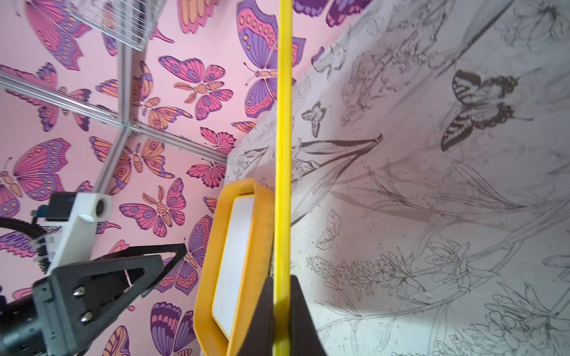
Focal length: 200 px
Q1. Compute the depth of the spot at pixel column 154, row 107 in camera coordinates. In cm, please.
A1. About 69.1 cm

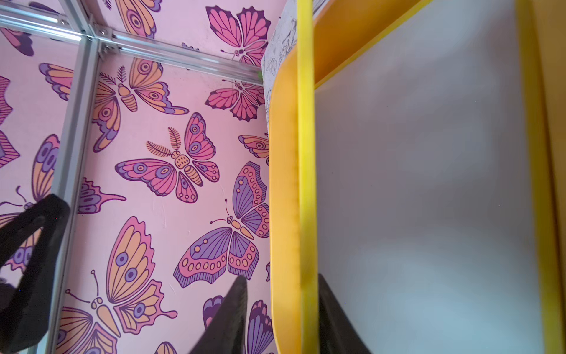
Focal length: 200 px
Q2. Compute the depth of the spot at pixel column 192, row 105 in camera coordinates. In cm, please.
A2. About 50.9 cm

